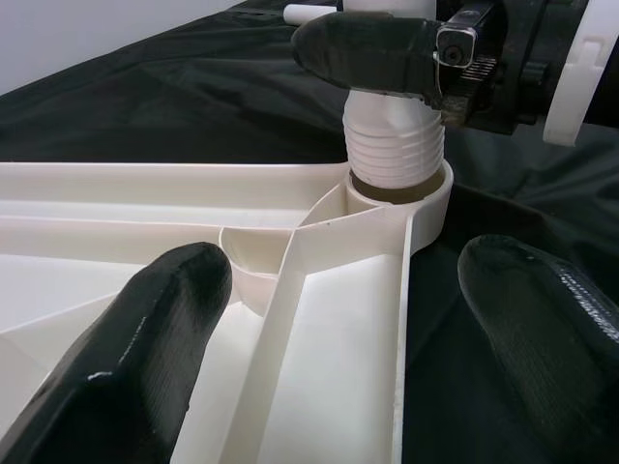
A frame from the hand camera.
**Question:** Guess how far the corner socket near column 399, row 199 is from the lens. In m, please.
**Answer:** Approximately 0.204 m.

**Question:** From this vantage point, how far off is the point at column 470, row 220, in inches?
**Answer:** It's about 9.4 in away.

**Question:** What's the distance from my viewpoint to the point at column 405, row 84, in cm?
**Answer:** The camera is 13.5 cm from the point at column 405, row 84.

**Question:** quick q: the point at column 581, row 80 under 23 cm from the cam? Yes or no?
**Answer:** Yes.

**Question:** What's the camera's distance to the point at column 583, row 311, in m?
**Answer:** About 0.064 m.

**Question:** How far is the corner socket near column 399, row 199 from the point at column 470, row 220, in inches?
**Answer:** My estimate is 2.5 in.

